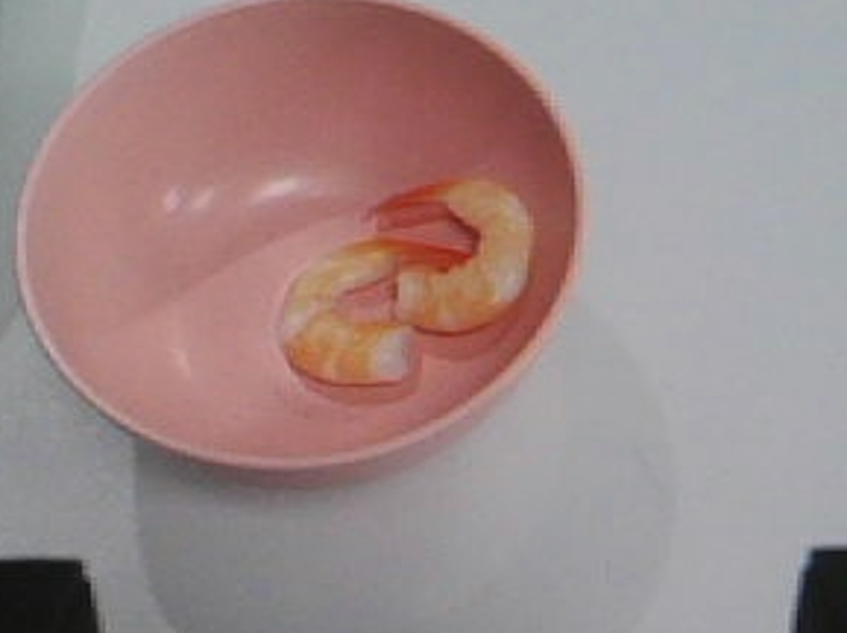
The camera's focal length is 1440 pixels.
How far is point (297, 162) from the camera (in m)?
0.393
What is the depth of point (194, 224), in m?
0.383
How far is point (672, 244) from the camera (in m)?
0.398
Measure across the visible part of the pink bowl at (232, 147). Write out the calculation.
Actual size ≈ 13.1 cm
Edge pixels: (19, 232), (578, 232)
Apparent size = 578 - 19 = 559 px
